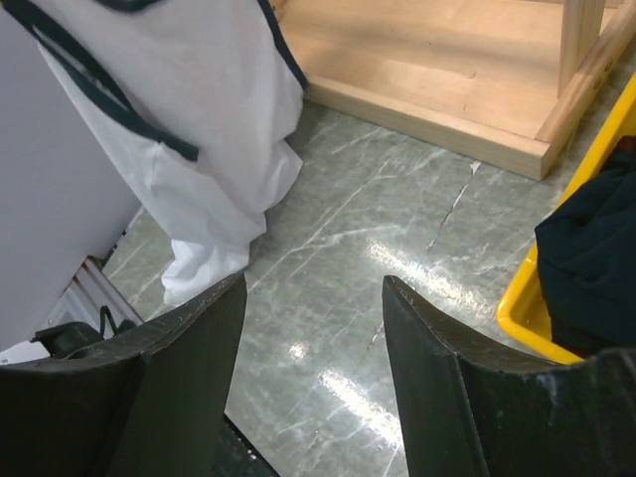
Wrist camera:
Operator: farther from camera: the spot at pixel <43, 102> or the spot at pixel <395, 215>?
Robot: spot at pixel <43, 102>
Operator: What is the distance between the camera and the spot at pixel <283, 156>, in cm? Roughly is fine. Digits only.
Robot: 55
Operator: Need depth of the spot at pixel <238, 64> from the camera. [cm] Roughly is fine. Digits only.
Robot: 47
